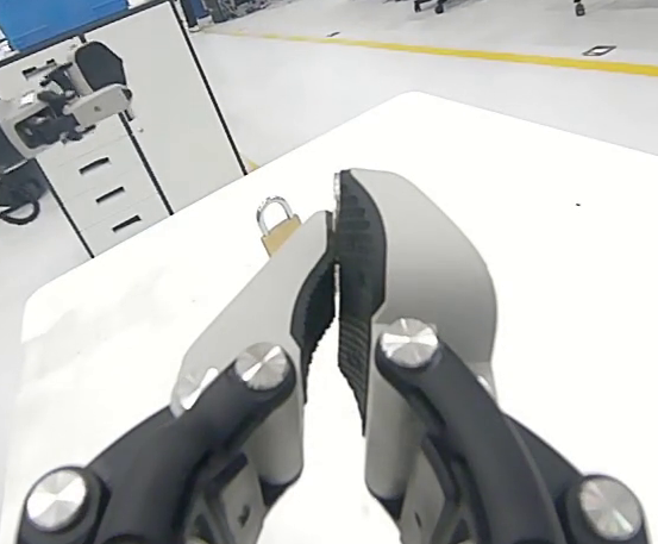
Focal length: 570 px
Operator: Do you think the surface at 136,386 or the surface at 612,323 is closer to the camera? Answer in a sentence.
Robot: The nearer one is the surface at 612,323.
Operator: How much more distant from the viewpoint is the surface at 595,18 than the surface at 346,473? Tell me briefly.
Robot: by 244.1 centimetres
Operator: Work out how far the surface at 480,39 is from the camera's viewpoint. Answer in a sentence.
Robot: I'd say 317.1 centimetres.
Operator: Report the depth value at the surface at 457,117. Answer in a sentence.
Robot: Its depth is about 68.6 centimetres.
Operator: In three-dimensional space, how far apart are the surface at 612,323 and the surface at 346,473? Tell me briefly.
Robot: roughly 18.8 centimetres
